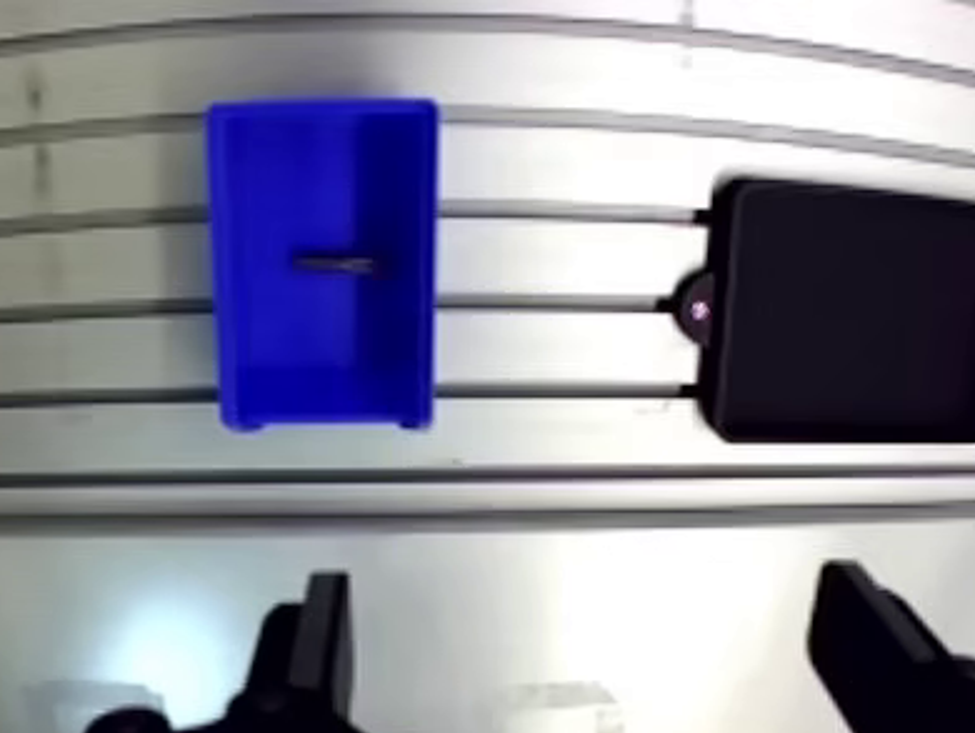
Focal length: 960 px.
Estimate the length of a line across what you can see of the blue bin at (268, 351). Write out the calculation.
Actual span ≈ 10.2 cm
Edge pixels: (212, 266), (435, 263)
Span in pixels = √((435 − 212)² + (266 − 263)²) = 223 px
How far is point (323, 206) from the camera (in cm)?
47.9
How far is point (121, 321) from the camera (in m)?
0.502
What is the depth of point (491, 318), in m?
0.513
